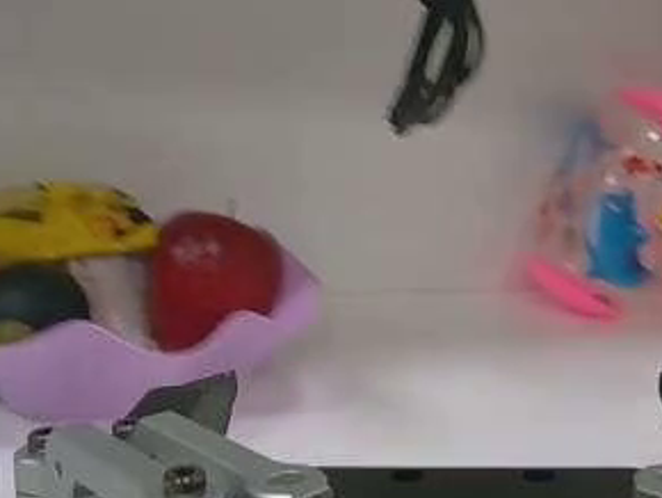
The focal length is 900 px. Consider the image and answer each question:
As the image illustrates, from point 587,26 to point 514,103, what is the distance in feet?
0.293

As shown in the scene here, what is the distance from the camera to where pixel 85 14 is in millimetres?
541

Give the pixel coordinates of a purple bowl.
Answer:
(99, 318)

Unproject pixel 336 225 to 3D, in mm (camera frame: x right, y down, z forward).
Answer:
(5, -18, 651)

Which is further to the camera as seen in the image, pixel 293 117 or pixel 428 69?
pixel 293 117

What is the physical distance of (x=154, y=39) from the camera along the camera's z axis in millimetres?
561

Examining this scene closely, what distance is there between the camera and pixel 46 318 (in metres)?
0.428

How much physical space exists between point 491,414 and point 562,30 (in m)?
0.336

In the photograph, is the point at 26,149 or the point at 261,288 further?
the point at 26,149

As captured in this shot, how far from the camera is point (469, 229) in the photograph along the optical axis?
0.698 m

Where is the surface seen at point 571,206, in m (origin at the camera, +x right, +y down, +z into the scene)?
(0.186, -0.033, 0.676)

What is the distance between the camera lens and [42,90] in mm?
545

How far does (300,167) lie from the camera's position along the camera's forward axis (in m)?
0.626

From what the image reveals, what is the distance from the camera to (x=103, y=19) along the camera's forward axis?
0.546 metres

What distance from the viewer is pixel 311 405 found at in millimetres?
477

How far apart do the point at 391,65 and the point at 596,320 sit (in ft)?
0.815

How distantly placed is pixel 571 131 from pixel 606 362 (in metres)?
0.214

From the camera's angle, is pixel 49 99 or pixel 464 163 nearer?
pixel 49 99
